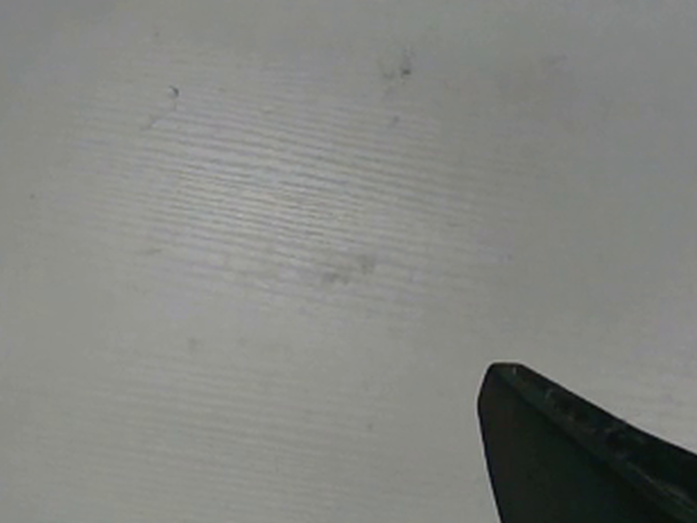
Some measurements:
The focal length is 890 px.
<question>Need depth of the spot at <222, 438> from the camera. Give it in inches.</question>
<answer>13.4 in</answer>
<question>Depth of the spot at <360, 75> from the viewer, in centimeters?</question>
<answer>36.9 cm</answer>
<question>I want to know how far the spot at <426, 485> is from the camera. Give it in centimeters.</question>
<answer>33.7 cm</answer>
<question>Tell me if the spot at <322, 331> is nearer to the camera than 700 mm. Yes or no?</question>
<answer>yes</answer>
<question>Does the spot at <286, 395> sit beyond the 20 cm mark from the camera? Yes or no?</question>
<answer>yes</answer>
